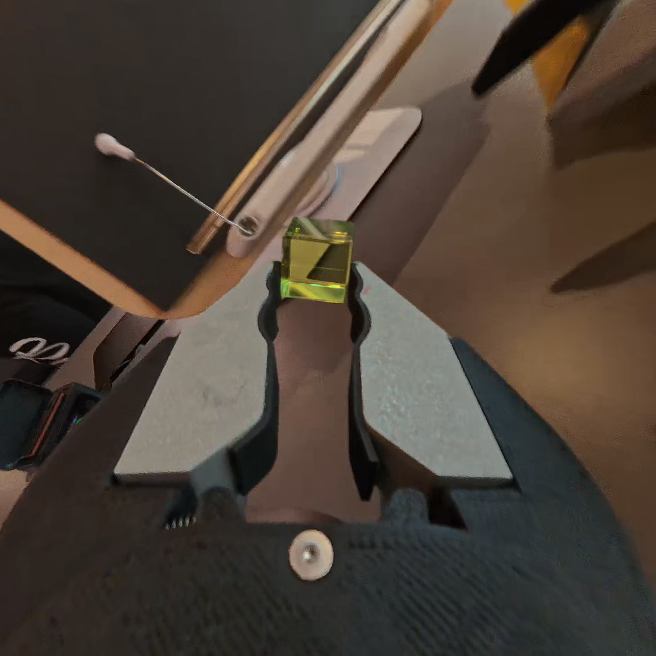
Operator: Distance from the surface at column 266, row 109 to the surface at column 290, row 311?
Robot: 14.3 centimetres
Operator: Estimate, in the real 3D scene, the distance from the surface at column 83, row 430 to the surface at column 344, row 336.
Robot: 18.3 centimetres
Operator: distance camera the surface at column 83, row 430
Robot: 7.0 centimetres
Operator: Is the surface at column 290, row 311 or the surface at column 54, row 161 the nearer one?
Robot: The surface at column 54, row 161
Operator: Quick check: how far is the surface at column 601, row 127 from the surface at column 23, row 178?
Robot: 32.1 centimetres
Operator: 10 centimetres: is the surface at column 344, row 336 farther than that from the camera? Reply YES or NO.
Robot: YES
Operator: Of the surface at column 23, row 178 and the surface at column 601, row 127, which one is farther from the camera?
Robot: The surface at column 601, row 127
